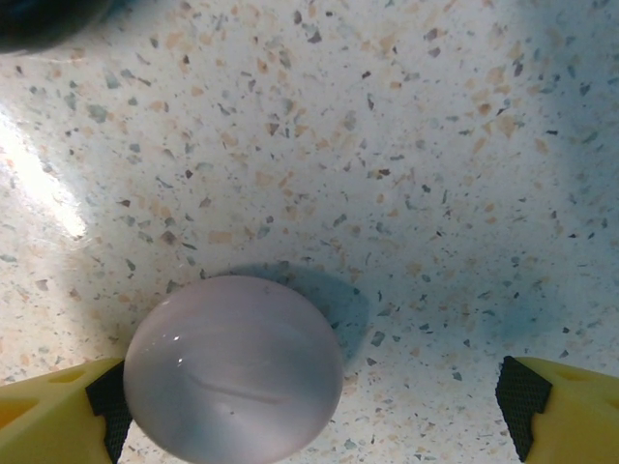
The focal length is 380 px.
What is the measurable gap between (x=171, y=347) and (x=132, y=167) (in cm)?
3.8

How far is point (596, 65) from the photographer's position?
7.8 cm

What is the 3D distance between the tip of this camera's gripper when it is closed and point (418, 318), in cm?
3.0

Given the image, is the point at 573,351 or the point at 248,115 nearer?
the point at 248,115

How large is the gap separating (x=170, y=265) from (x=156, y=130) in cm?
3.1

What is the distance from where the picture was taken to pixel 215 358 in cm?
7.6

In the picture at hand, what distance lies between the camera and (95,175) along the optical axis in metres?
0.08

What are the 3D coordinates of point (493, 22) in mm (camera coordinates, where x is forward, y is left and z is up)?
(73, -36, 42)

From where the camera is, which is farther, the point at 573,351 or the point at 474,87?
the point at 573,351

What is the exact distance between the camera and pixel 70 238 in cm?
8.4

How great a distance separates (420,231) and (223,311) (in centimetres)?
4.8

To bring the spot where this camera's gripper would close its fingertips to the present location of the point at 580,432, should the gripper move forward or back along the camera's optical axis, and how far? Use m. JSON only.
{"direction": "back", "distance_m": 0.027}

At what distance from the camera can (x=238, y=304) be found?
3.06 inches

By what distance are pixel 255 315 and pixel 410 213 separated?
1.64 inches

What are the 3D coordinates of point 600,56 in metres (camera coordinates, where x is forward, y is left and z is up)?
(0.077, -0.059, 0.037)

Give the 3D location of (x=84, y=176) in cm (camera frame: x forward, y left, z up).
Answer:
(7.9, 4.8, 1.3)

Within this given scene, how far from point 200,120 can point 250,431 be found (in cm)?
6.7

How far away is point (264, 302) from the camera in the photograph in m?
0.08

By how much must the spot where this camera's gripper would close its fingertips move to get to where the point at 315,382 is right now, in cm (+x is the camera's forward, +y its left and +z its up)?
(-1.1, 0.0, 0.3)

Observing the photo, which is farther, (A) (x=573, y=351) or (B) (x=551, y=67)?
(A) (x=573, y=351)

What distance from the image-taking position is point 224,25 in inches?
2.78

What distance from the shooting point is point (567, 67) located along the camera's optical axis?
0.08 meters

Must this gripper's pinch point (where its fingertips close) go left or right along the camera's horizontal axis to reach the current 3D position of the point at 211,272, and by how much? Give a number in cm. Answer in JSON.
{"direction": "left", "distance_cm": 2.5}

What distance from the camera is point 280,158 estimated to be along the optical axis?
81 millimetres

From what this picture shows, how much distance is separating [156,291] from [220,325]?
25 millimetres
